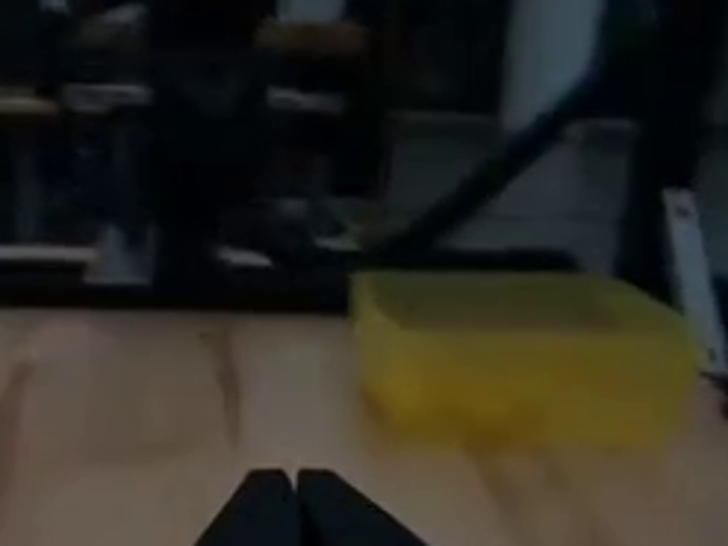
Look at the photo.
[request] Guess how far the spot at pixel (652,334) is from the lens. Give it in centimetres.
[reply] The spot at pixel (652,334) sits about 56.9 centimetres away.
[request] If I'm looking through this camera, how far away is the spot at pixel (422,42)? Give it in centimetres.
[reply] Its depth is about 488.9 centimetres.
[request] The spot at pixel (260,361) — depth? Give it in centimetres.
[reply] It's 65.2 centimetres away.
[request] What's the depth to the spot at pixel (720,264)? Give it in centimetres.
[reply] 76.4 centimetres or so.
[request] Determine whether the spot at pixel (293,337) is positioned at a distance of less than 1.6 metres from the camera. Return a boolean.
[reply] True
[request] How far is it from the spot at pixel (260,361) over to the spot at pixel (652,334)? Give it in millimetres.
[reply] About 248 millimetres, straight-line.
